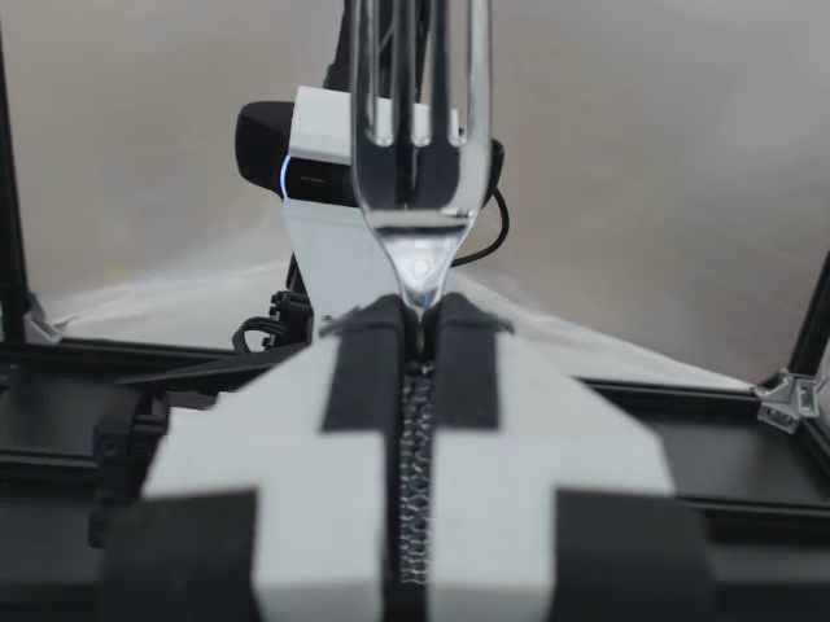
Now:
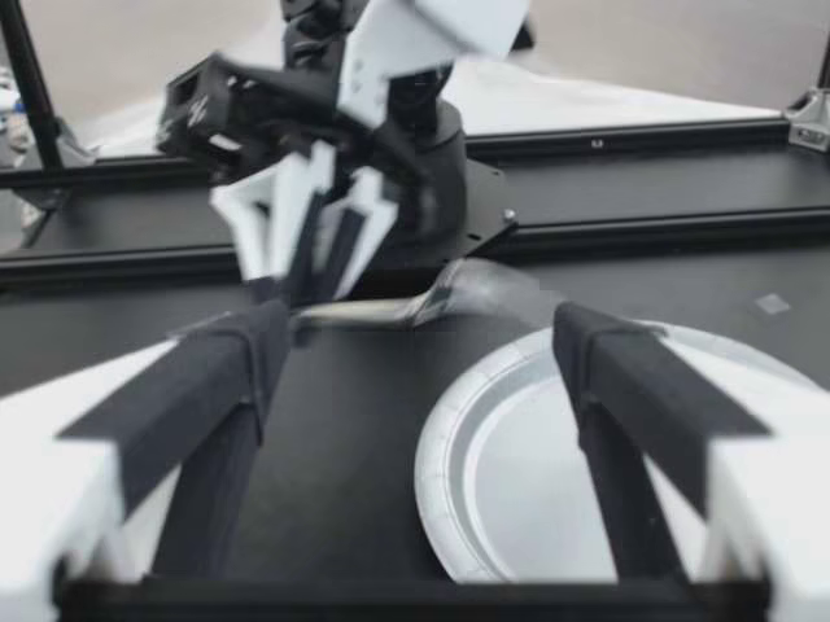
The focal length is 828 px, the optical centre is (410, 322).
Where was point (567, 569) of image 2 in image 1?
out of view
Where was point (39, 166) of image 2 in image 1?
[2, 339]
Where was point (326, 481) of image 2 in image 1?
out of view
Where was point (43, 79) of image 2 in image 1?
[23, 253]
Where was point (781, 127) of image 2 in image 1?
[751, 403]
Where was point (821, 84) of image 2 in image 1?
[792, 368]
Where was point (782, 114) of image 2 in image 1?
[752, 390]
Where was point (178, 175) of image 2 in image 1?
[142, 366]
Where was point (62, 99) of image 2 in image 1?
[39, 272]
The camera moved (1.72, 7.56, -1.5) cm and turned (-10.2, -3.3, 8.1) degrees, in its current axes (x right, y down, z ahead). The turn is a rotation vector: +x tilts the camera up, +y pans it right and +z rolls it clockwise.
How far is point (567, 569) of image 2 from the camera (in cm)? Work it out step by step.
Match in image 1: out of view, so can't triangulate
Depth by eye ≈ 41.1 cm
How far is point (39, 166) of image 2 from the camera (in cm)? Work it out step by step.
Match in image 1: (2, 339)
Lens distortion: small
With the camera's turn undone = (2, 339) rotated by (10.2, 3.3, -8.1) degrees = (53, 246)
Parallax in y = 246 − 166 = 80 px
Pixels from centre = 246 − 322 = -76 px
Depth = (focal length × move down − pixels from centre × move ahead) / parallax = (828 × 7.56 − (-76) × (-1.5)) / 80 = (6259.68 − 114) / 80 = 6145.68 / 80 = 76.8 cm
